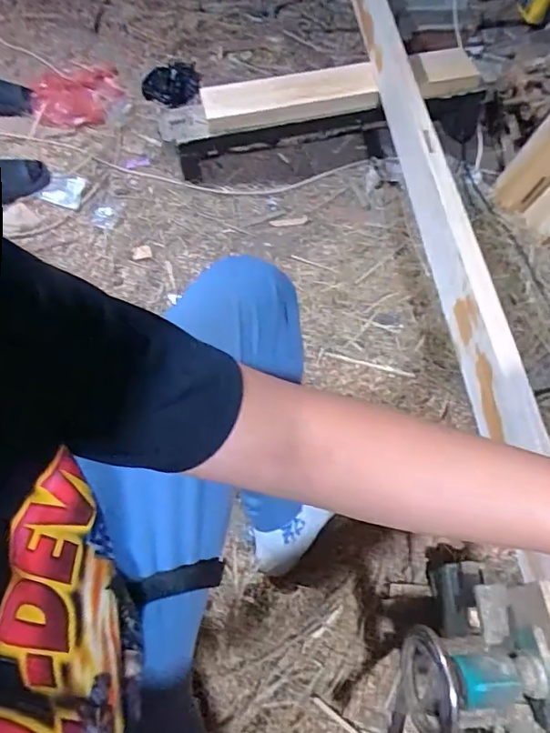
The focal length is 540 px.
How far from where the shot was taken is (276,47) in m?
1.614

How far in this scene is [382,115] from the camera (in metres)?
1.323

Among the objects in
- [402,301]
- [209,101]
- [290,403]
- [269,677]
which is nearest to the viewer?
[290,403]

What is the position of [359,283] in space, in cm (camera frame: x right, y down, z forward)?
(18.5, -18.3, 119.1)

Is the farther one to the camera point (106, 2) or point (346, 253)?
point (106, 2)

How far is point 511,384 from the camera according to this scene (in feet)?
2.569

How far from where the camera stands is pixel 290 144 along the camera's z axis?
1.415 metres

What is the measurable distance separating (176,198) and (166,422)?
1106mm

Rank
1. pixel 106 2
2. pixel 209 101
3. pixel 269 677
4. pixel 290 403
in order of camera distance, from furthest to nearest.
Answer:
1. pixel 106 2
2. pixel 209 101
3. pixel 269 677
4. pixel 290 403

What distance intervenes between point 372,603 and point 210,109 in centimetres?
109.7

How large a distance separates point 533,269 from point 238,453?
3.391ft

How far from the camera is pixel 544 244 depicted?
1234 millimetres

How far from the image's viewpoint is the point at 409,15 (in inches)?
61.44

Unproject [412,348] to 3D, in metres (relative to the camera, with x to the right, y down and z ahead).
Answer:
(0.275, -0.036, 1.086)

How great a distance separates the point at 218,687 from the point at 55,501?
652 mm

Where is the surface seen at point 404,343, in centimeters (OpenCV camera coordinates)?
(26.1, -4.7, 109.2)

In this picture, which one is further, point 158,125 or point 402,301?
point 158,125

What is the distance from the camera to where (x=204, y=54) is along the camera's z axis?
62.99 inches

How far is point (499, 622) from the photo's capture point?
704 millimetres

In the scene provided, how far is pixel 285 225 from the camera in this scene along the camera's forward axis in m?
1.336

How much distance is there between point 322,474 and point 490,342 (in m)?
0.549

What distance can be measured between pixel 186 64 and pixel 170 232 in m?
0.592
